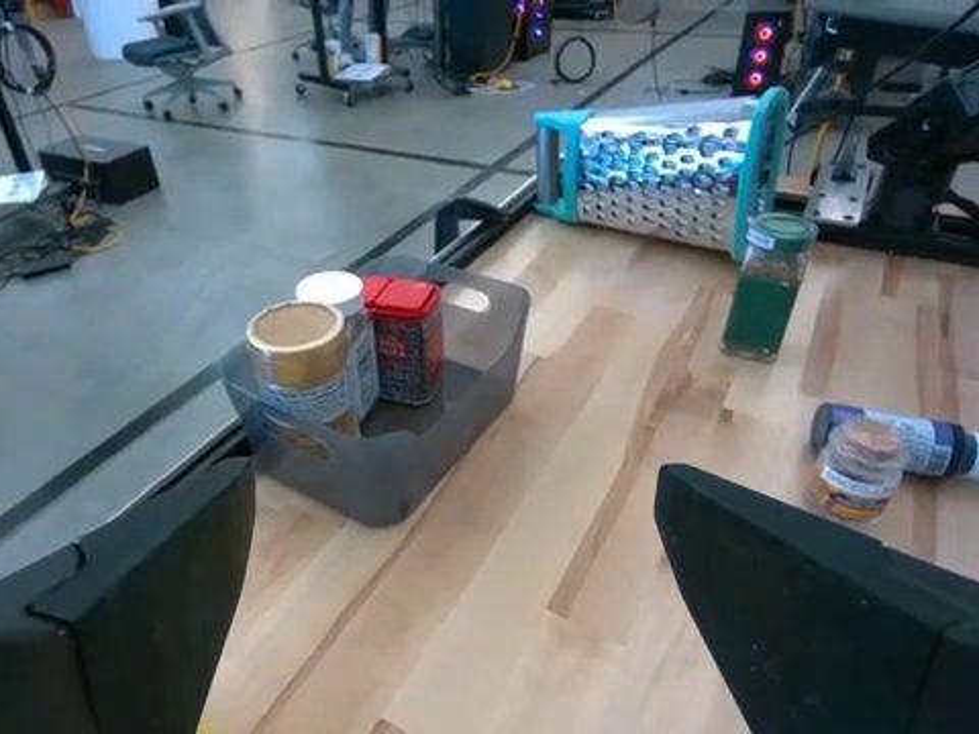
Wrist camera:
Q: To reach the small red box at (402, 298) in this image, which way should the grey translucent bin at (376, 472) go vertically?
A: Up
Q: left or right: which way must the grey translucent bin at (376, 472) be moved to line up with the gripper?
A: Right
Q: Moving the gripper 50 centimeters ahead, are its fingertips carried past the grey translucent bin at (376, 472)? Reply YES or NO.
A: YES
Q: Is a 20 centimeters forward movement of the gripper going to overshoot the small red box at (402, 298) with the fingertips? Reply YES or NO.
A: NO
